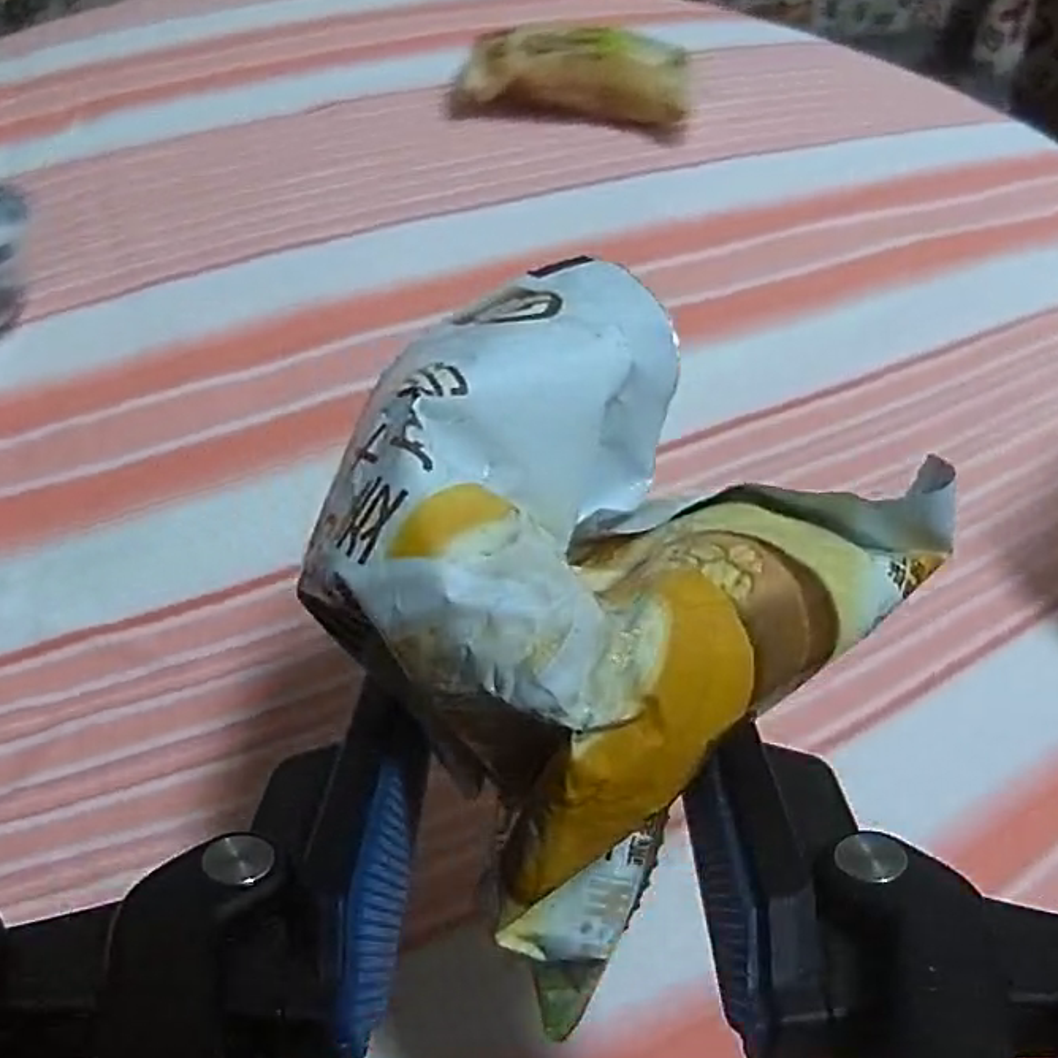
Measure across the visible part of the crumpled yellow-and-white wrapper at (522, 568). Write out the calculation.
Actual span: about 4.6 cm
Endpoints: (354, 434), (728, 732)
Apparent span = sqrt((728 - 354)^2 + (732 - 434)^2) = 478 px
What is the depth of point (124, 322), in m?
0.249
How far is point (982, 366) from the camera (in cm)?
26.4
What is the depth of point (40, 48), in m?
0.363
